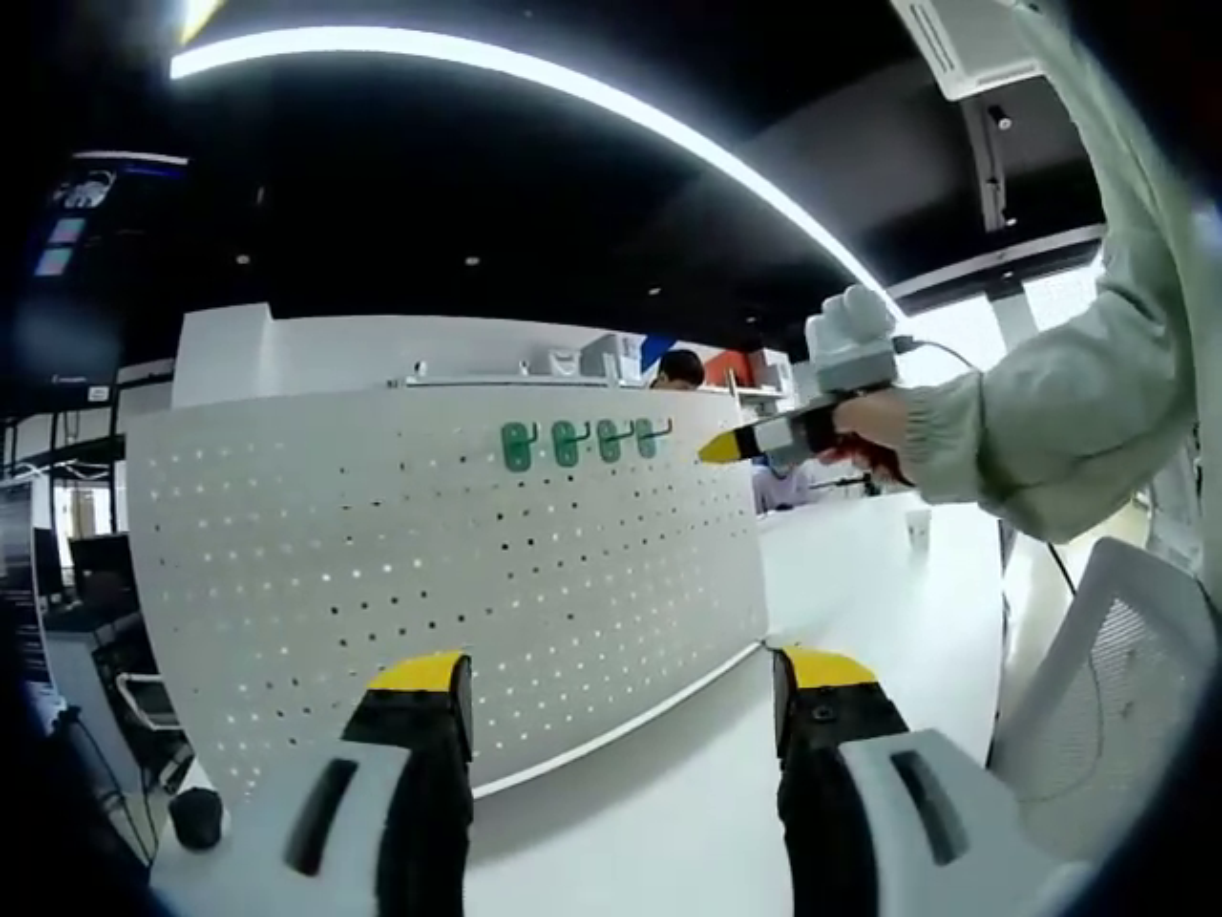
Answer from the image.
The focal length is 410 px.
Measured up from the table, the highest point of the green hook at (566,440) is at 32.5 centimeters.
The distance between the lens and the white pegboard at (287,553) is 21.8 centimeters.
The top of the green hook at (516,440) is 32.7 centimeters above the table.
